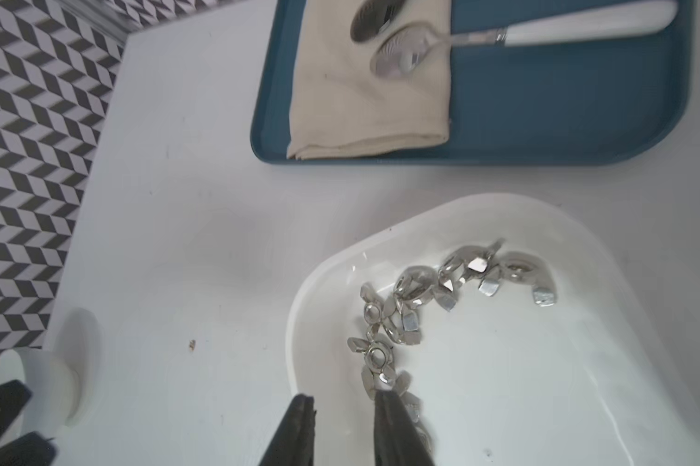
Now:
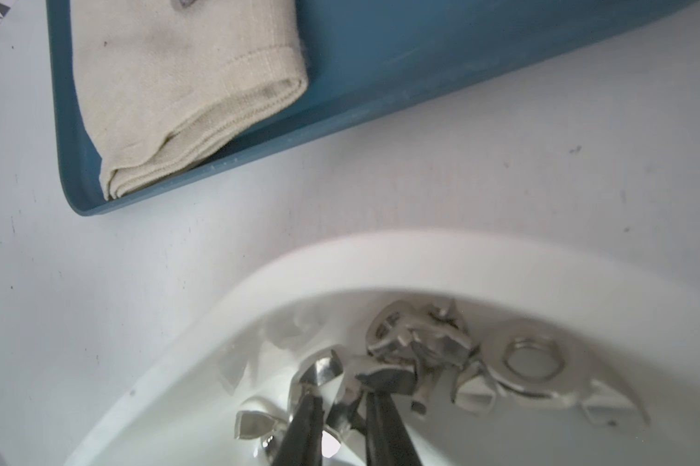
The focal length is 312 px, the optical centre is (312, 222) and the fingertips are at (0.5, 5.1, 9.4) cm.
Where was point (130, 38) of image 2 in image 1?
[343, 79]
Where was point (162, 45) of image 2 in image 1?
[367, 92]
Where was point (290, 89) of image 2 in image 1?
[437, 139]
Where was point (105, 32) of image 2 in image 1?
[325, 68]
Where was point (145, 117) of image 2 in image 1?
[348, 125]
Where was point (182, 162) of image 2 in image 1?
[355, 153]
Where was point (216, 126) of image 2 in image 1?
[390, 143]
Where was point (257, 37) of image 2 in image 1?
[432, 112]
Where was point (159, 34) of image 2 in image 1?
[365, 85]
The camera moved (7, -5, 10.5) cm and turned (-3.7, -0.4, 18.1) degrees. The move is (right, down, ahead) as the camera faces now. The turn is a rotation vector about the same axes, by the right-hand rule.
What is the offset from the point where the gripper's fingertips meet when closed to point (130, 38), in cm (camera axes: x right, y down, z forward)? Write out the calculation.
Same point in image 1: (343, 79)
Lens distortion: small
Without the rotation = (343, 79) rotated by (3.7, 0.4, -18.1) degrees = (295, 51)
Parallax in x = 295 − 130 = 165 px
Pixels from centre = 295 − 312 = -17 px
Depth = (focal length × move right − pixels from centre × move ahead) ÷ parallax = (312 × 7 − (-17) × 10.5) ÷ 165 = (2184 − (-178.5)) ÷ 165 = 2362.5 ÷ 165 = 14.3 cm
Right of the camera ≈ -8.4 cm
Down from the camera ≈ -7.9 cm
From the fingertips = (right, down, depth) − fingertips = (-8.4, -7.9, 14.3) − (0.5, 5.1, 9.4) = (-8.9, -13.0, 4.9) cm
Between the fingers? no
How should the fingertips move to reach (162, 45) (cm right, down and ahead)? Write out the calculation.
Same point in image 1: (367, 92)
Lens distortion: small
Without the rotation = (367, 92) rotated by (3.7, 0.4, -18.1) degrees = (323, 56)
Parallax in x = 323 − 162 = 161 px
Pixels from centre = 323 − 312 = 11 px
Depth = (focal length × move right − pixels from centre × move ahead) ÷ parallax = (312 × 7 − 11 × 10.5) ÷ 161 = (2184 − 115.5) ÷ 161 = 2068.5 ÷ 161 = 12.8 cm
Right of the camera ≈ -6.2 cm
Down from the camera ≈ -6.8 cm
From the fingertips = (right, down, depth) − fingertips = (-6.2, -6.8, 12.8) − (0.5, 5.1, 9.4) = (-6.7, -11.9, 3.4) cm
Between the fingers? no
